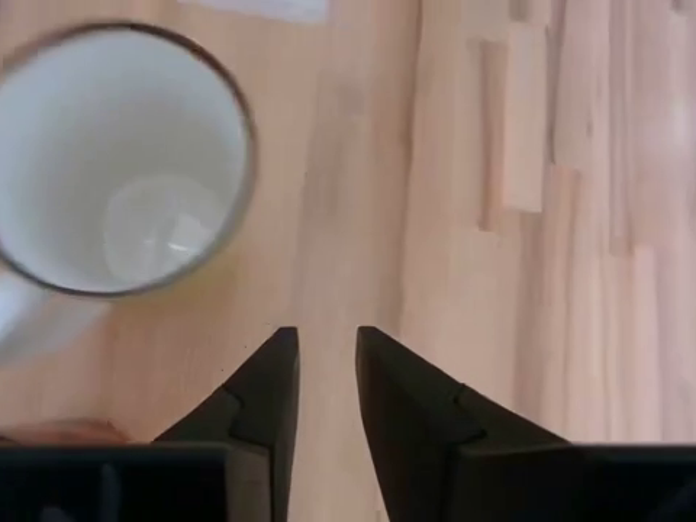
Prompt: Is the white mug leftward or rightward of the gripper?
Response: left

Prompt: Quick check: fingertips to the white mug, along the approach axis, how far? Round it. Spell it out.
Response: ten centimetres

